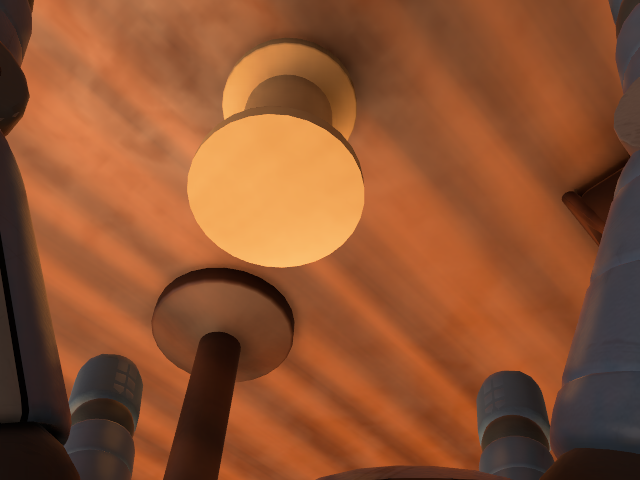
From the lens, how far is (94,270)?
35.3cm

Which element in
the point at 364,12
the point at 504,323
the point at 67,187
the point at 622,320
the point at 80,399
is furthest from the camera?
the point at 504,323

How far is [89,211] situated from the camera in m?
0.329

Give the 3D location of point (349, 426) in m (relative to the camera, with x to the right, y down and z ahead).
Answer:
(0.022, 0.140, 0.435)

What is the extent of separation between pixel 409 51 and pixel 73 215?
0.205 metres

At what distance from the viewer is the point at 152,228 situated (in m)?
0.335

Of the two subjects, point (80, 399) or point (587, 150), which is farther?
point (587, 150)

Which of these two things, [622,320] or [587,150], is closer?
[622,320]

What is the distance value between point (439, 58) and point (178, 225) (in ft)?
0.553

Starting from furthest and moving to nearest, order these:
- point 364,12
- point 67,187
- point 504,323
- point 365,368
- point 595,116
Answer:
point 365,368, point 504,323, point 67,187, point 595,116, point 364,12

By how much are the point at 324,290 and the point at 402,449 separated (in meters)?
0.171

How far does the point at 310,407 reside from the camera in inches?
16.65

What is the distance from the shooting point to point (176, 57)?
277mm

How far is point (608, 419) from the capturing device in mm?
52

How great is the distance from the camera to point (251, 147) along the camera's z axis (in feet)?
0.671

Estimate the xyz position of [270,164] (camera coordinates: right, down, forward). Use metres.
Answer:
(-0.018, -0.027, 0.208)

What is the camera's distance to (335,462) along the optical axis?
461 mm

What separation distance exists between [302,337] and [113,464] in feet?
0.778

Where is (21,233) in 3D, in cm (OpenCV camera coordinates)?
(-3.3, -0.1, 6.5)

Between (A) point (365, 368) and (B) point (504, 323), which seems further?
(A) point (365, 368)

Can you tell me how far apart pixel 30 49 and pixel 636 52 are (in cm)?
27.2

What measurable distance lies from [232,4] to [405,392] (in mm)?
280

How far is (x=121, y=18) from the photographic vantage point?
26.7cm
